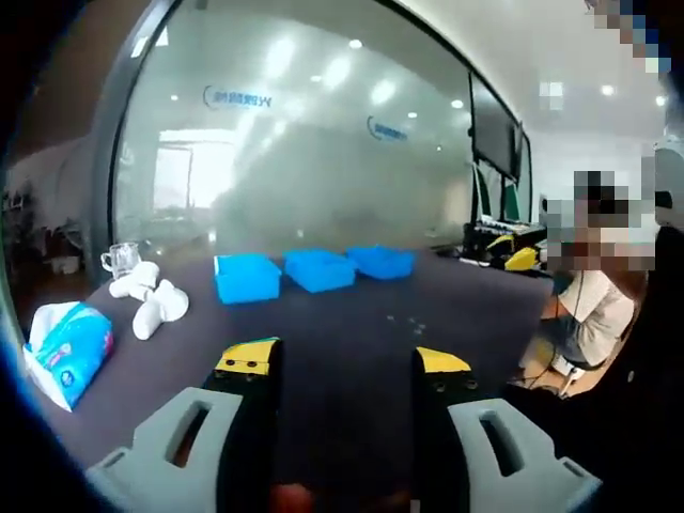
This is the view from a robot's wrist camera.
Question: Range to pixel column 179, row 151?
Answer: 488 mm

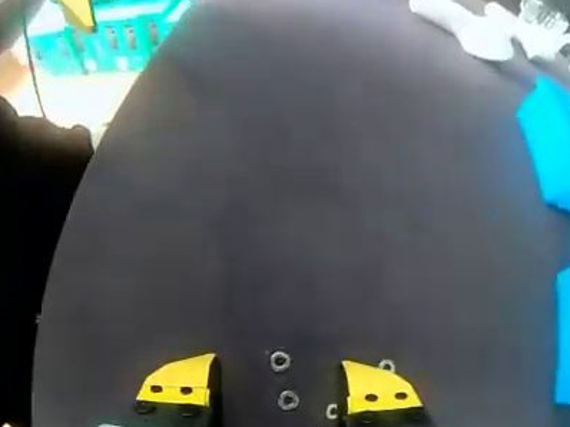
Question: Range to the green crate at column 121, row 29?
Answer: 931 mm

